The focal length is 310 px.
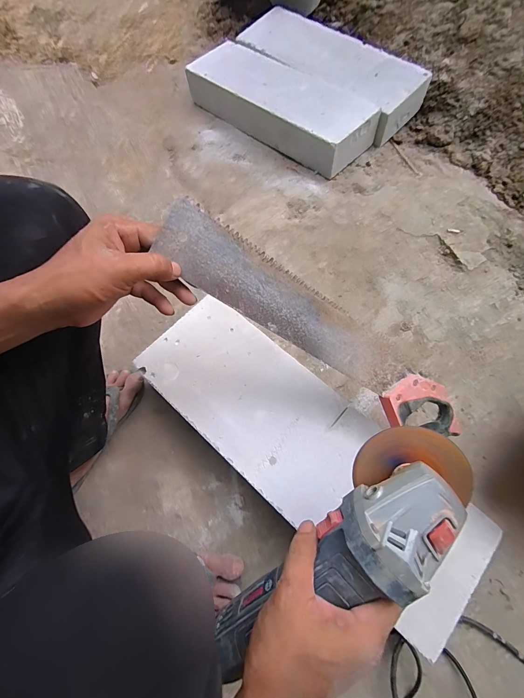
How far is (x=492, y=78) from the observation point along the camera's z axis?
814 mm

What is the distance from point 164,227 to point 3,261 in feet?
0.483

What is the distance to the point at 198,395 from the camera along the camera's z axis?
508mm

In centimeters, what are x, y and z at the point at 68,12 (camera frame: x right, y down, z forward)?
(-73.1, -127.3, 116.0)

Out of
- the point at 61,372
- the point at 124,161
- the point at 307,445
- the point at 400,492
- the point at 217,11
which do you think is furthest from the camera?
the point at 217,11

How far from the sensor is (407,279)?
27.58 inches

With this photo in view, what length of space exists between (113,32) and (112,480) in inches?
61.58

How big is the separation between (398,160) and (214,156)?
0.528 m

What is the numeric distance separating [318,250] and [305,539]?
63.3 centimetres

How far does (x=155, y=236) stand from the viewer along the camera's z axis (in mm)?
293

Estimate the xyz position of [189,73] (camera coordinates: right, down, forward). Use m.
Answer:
(-0.224, -0.845, 0.941)

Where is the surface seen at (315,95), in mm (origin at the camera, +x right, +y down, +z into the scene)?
(144, -686, 828)

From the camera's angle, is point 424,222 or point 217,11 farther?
point 217,11

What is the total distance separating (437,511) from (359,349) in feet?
0.710

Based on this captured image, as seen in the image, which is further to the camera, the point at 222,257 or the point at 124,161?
the point at 124,161

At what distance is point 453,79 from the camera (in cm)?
84.0

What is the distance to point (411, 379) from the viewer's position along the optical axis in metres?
0.440

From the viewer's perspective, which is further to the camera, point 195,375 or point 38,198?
point 195,375

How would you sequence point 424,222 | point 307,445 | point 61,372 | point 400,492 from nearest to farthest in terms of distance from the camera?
1. point 400,492
2. point 61,372
3. point 307,445
4. point 424,222

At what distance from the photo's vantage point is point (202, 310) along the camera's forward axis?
1.866 ft

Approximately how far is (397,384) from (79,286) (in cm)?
39.8

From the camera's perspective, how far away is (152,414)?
597mm

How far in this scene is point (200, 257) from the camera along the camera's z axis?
1.032 ft
